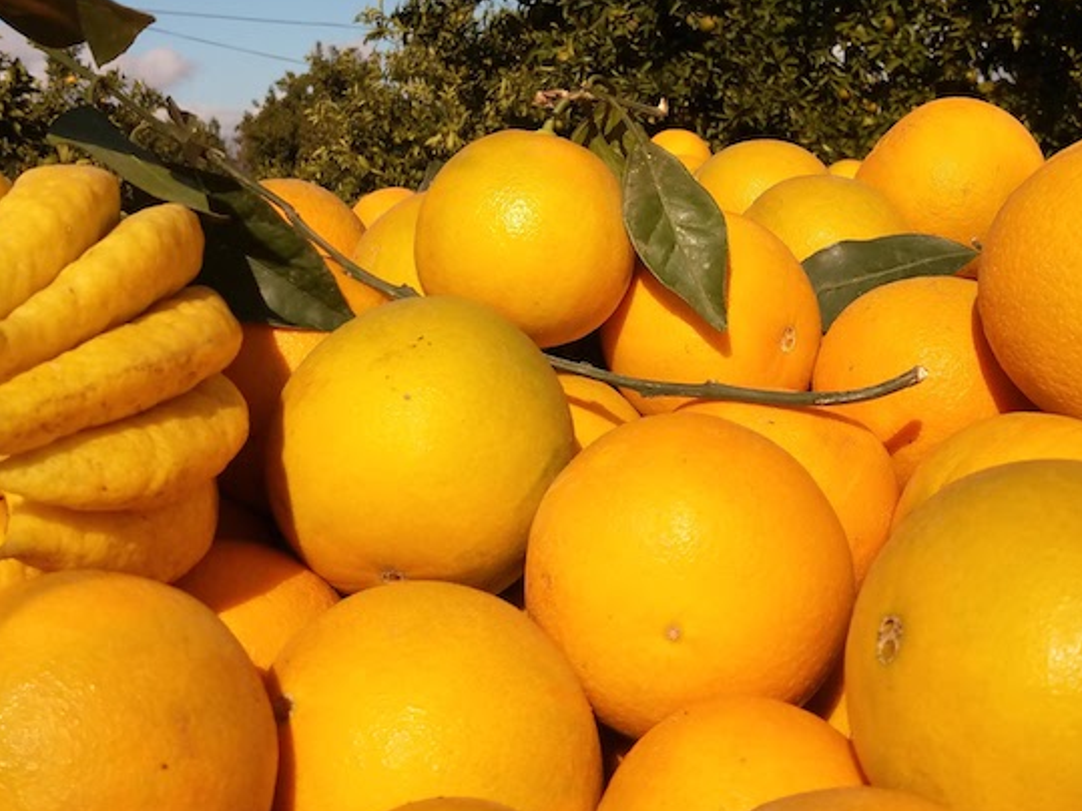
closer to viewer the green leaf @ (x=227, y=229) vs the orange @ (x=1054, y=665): orange
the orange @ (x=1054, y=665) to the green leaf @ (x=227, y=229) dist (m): 0.232
